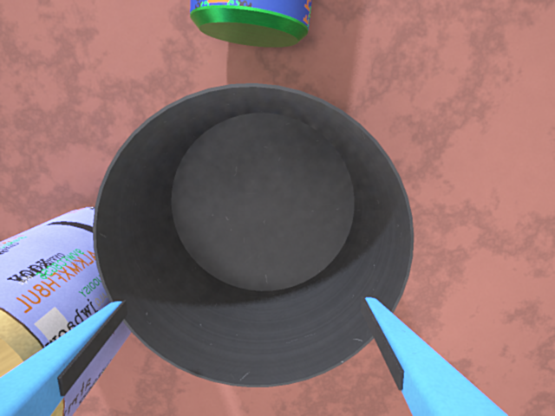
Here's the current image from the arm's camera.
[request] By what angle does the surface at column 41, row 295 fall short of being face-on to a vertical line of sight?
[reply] ~90°
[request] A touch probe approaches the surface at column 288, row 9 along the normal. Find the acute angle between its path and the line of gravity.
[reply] ~39°
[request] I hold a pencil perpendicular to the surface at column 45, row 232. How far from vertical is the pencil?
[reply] ~90°
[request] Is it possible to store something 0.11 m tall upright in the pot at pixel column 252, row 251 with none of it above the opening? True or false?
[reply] false
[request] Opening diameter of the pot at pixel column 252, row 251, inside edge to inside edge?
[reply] ~0.12 m
